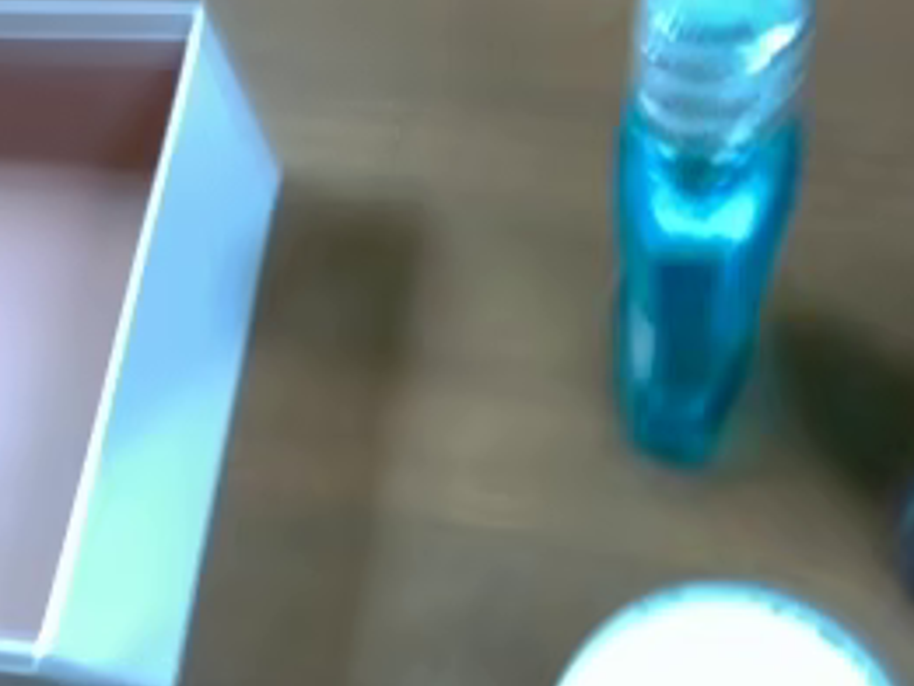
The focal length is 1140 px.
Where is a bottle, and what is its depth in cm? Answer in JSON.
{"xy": [723, 22], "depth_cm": 21.1}
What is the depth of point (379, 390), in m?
0.383
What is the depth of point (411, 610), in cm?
35.4
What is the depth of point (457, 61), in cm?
42.9
